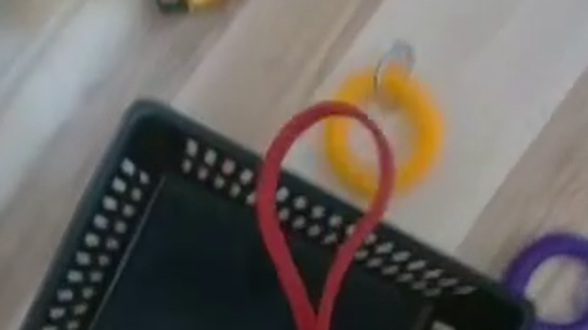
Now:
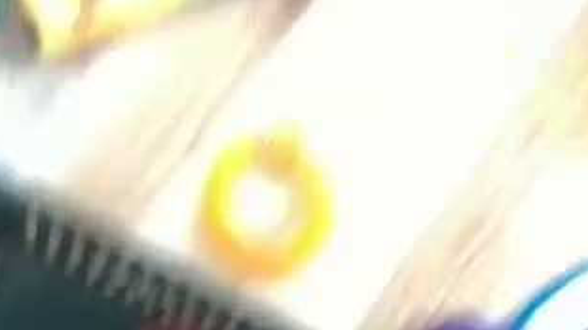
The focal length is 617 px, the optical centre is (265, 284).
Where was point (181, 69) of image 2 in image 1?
[305, 17]
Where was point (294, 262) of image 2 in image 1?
[406, 183]
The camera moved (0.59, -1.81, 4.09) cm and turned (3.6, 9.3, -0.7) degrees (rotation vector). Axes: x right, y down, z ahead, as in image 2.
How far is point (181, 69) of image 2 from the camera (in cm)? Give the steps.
In image 1: (305, 17)
Lens distortion: small
Without the rotation = (305, 17) rotated by (-3.6, -9.3, 0.7) degrees = (208, 61)
Disparity in x = 208 - 181 = 27 px
Pixels from centre = 208 - 265 = -57 px
Depth = (focal length × move right - pixels from centre × move ahead) / disparity = (617 × 0.59 - (-57) × 4.09) / 27 = (364.03 - (-233.13)) / 27 = 597.16 / 27 = 22.1 cm
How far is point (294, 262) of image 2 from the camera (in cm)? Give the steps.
In image 1: (406, 183)
Lens distortion: small
Without the rotation = (406, 183) rotated by (-3.6, -9.3, 0.7) degrees = (304, 225)
Disparity in y = 225 - 262 = -37 px
Pixels from centre = 225 - 284 = -59 px
Depth = (focal length × move down - pixels from centre × move ahead) / disparity = (617 × (-1.81) - (-59) × 4.09) / (-37) = (-1116.77 - (-241.31)) / (-37) = -875.46 / (-37) = 23.7 cm
